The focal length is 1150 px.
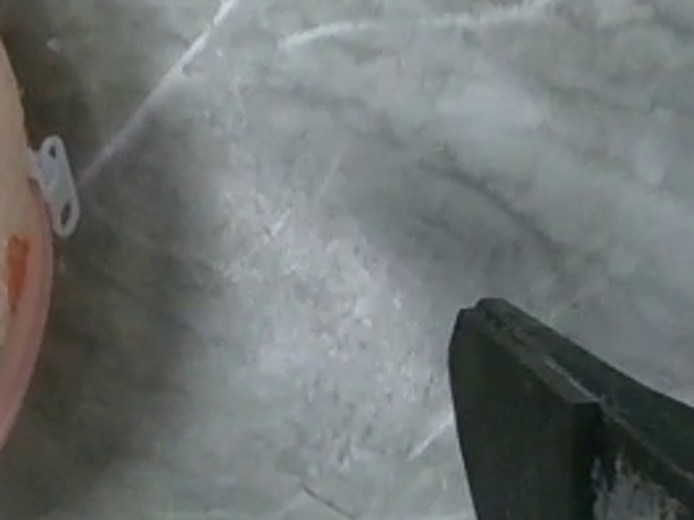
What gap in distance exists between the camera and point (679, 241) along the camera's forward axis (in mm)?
169

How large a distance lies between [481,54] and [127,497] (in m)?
0.110

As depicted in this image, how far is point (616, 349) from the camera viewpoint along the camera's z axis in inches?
6.91

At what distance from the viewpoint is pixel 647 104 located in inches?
6.60

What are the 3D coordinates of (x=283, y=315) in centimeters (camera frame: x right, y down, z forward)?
(-1.2, 0.9, 20.0)

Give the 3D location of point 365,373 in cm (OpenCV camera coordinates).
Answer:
(0.2, 1.9, 19.5)

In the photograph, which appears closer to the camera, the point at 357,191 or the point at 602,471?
the point at 602,471

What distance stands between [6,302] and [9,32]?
63 mm

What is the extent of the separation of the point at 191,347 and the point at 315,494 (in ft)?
0.113

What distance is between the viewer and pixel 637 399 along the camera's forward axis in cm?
10.7

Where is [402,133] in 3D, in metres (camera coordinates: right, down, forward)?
(0.008, -0.020, 0.185)

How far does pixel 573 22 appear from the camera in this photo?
0.170 meters

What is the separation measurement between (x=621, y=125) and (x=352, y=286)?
0.051 meters

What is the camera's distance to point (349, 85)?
0.188m

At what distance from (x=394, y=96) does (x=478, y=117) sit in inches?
0.57

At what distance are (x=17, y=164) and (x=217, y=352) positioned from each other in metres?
0.050

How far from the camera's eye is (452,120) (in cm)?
18.1

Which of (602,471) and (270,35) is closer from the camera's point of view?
(602,471)

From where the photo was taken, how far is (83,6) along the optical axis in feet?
0.688

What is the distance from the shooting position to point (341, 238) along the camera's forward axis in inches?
7.59
